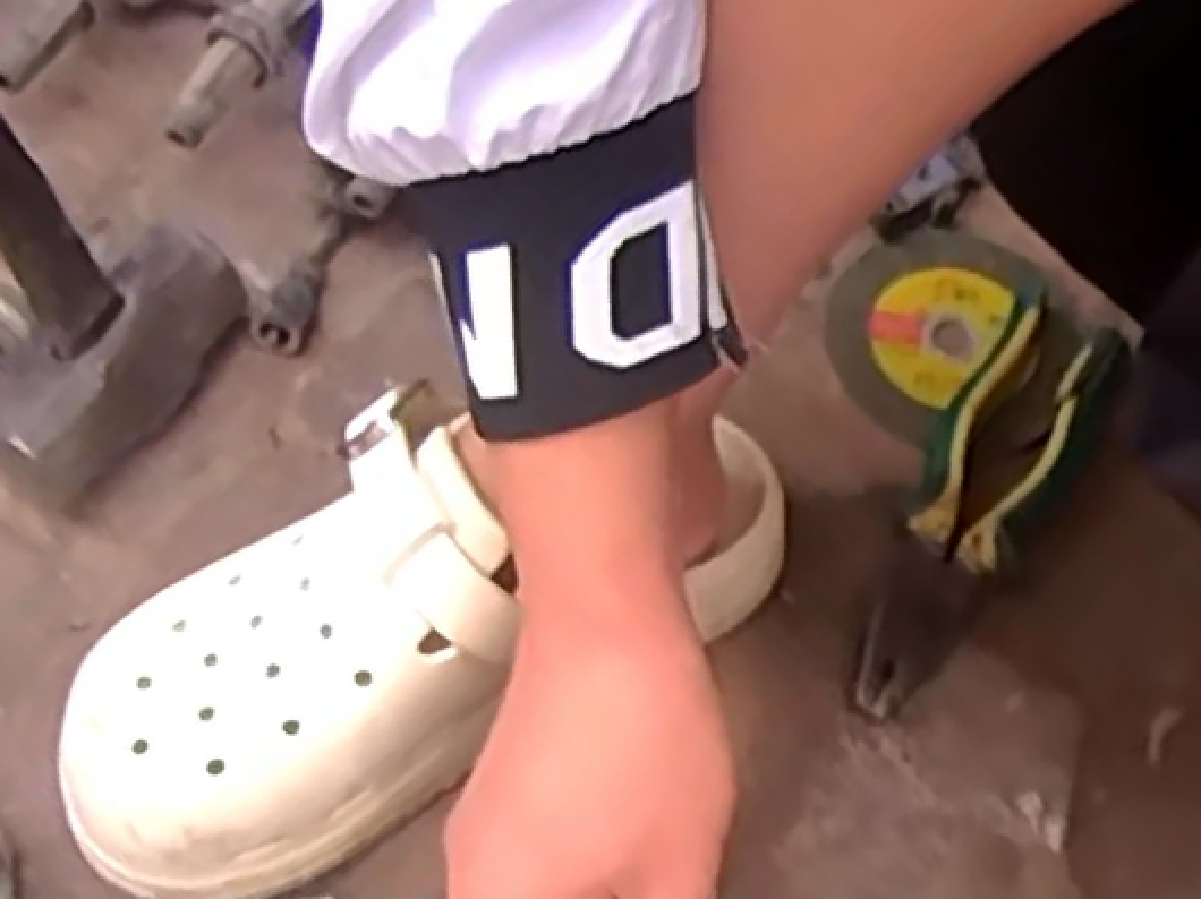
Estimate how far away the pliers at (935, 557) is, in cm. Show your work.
Edges: (1105, 327), (854, 706)
Physical size across the view: about 16.8 cm
Size in pixels = sqrt((1105 - 854)^2 + (706 - 327)^2) = 455 px
Focal length: about 1490 px
Distance from the camera = focal length * physical size / size in pixels = 1490 * 16.8 / 455 = 55.0 cm
